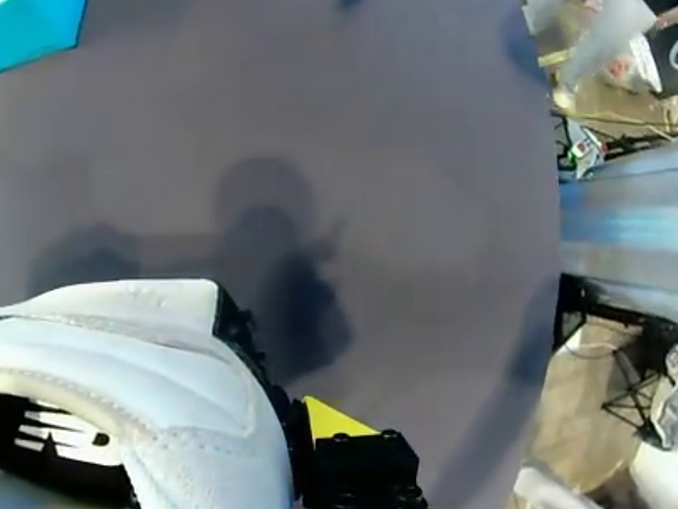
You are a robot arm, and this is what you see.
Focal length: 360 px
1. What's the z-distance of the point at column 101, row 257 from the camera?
0.32 meters.
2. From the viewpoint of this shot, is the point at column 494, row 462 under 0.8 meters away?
Yes.
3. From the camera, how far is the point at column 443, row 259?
0.40 meters.
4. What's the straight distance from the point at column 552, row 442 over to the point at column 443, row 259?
1.85 meters.
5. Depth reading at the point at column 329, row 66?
0.36 meters.
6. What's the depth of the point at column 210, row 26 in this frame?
0.33 meters.
